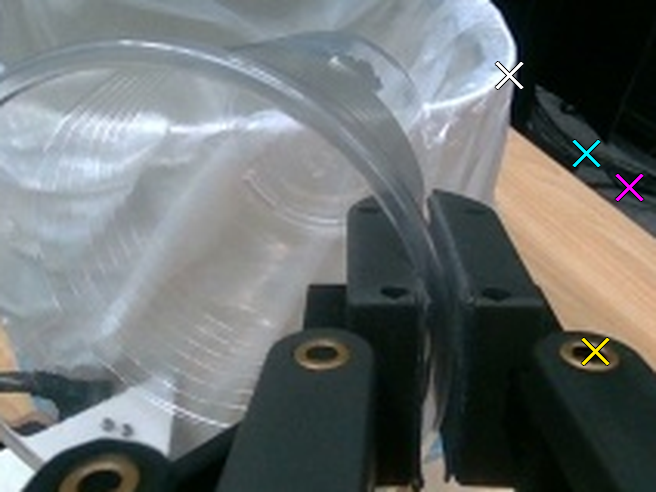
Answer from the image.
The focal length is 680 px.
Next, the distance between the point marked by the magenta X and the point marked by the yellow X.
170.7 cm
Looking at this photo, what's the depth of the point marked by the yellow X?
7.2 cm
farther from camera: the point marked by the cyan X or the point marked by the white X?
the point marked by the cyan X
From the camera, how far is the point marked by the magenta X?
161.7 cm
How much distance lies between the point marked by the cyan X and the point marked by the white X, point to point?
158.2 cm
